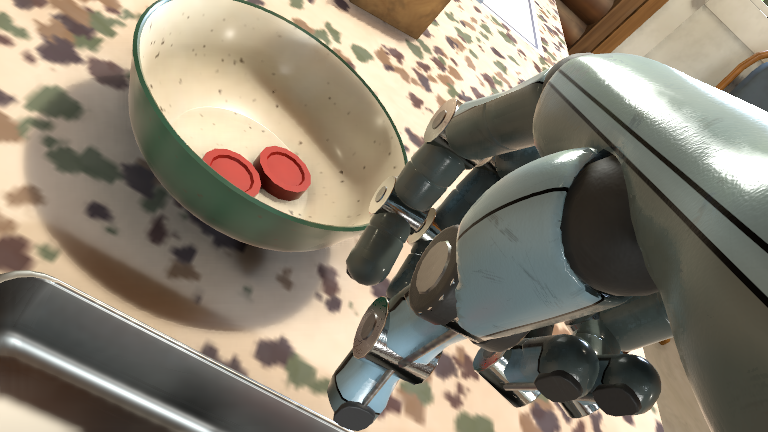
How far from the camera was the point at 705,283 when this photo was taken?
72mm

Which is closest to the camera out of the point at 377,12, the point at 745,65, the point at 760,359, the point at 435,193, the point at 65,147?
the point at 760,359

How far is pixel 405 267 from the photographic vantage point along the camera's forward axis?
0.219 metres

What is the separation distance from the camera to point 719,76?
8.752 feet

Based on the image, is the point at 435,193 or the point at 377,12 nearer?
the point at 435,193

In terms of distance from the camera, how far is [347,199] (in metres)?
0.351

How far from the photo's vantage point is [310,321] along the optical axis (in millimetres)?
307

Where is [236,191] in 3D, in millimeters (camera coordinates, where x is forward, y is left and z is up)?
(248, 58, 10)

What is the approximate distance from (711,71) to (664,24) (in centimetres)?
31.8

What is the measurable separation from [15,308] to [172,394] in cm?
6.0

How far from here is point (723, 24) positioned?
253.0 cm

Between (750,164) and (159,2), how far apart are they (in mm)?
274

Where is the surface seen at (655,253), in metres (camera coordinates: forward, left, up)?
(0.089, -0.038, -0.005)

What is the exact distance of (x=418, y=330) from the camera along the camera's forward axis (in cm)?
15.5

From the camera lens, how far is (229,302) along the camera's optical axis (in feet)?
0.932

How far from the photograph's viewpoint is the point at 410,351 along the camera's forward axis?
16.1 cm

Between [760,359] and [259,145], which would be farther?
[259,145]

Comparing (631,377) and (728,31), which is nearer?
(631,377)

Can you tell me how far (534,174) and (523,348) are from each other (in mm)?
65

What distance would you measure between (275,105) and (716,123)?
0.305m

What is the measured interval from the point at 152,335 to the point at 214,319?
0.220 ft

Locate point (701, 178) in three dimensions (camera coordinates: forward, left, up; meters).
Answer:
(0.083, -0.042, 0.005)

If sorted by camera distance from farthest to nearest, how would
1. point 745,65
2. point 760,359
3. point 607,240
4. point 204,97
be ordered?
point 745,65
point 204,97
point 607,240
point 760,359
